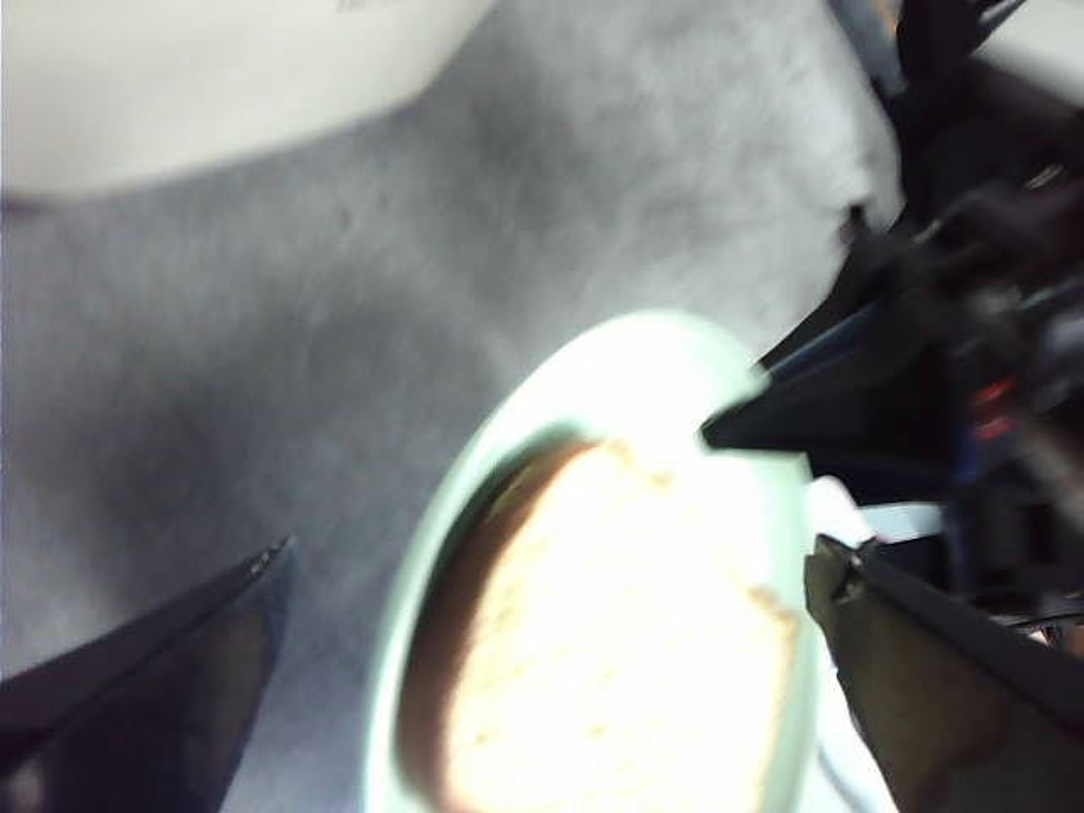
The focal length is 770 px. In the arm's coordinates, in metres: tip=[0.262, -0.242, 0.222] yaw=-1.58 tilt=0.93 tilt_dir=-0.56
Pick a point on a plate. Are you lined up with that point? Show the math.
Plate: at (425, 576)
Spot straight below the gripper: (503, 577)
Error right in the picture ≈ -0.013 m
Error up in the picture ≈ 0.000 m
Picture right, in the arm's axes = (cos(yaw), sin(yaw)) = (cos(-1.58), sin(-1.58)) = (-0.009, -1.000)
Picture up, in the arm's axes = (-sin(yaw), cos(yaw)) = (1.000, -0.009)
Move = error right * picture right + error up * picture up = -0.013 * (-0.009, -1.000) + 0.000 * (1.000, -0.009) = (0.000, 0.013) m
Target = tip + move = (0.262, -0.242) + (0.000, 0.013) = (0.262, -0.229) m
Length of the move = sqrt(0.000^2 + 0.013^2) = 0.013 m
Lined up (within 0.02 m)? 0.013 < 0.02, so yes
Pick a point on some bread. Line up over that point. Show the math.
Bread: at (612, 663)
Spot straight below the gripper: (503, 577)
Error right in the picture ≈ 0.032 m
Error up in the picture ≈ -0.014 m
Picture right, in the arm's axes = (cos(yaw), sin(yaw)) = (cos(-1.58), sin(-1.58)) = (-0.009, -1.000)
Picture up, in the arm's axes = (-sin(yaw), cos(yaw)) = (1.000, -0.009)
Move = error right * picture right + error up * picture up = 0.032 * (-0.009, -1.000) + (-0.014) * (1.000, -0.009) = (-0.014, -0.032) m
Target = tip + move = (0.262, -0.242) + (-0.014, -0.032) = (0.248, -0.274) m
Length of the move = sqrt((-0.014)^2 + (-0.032)^2) = 0.035 m
Lined up before the move (within 0.02 m)? 0.035 >= 0.02, so no
